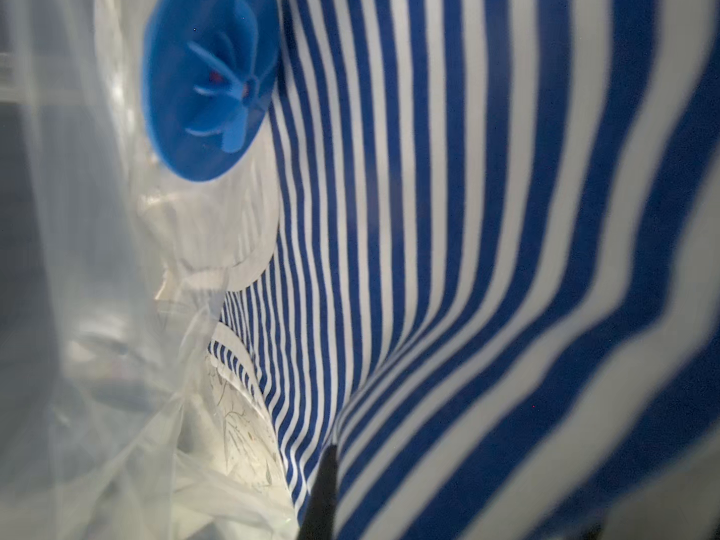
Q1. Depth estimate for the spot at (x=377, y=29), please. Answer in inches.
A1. around 3.0 in

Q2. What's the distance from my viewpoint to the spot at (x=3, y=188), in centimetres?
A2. around 48.3 cm

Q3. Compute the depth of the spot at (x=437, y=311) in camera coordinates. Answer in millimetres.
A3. around 97 mm

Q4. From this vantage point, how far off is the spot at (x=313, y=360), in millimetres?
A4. around 158 mm

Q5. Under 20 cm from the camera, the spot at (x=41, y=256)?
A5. no

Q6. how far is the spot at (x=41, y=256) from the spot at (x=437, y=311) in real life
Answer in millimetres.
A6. around 640 mm

